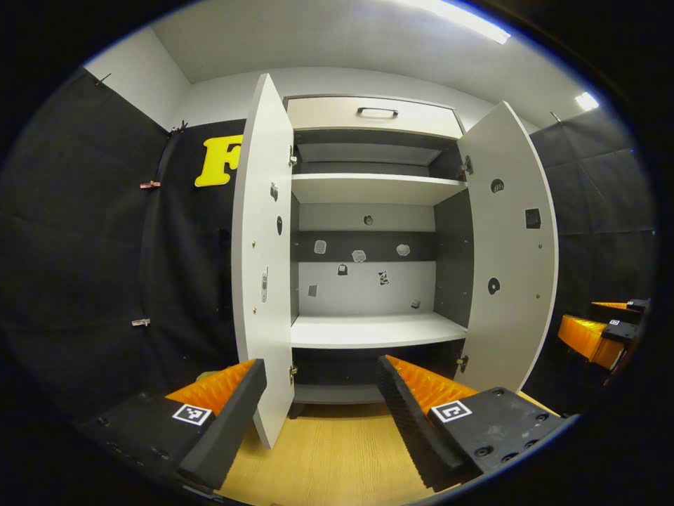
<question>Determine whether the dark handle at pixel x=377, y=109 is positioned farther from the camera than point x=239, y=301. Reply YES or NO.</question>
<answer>YES</answer>
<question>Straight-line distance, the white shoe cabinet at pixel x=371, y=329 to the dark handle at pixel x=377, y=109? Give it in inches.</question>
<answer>That's roughly 27.6 inches.</answer>
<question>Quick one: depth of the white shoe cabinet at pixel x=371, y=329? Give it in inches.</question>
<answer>It's roughly 23.7 inches from the lens.</answer>
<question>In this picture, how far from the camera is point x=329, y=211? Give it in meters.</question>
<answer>The depth is 0.777 meters.</answer>
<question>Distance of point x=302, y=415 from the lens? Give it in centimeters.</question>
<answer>It's 53.6 centimeters away.</answer>
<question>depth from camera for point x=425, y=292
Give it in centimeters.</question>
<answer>76.9 centimeters.</answer>
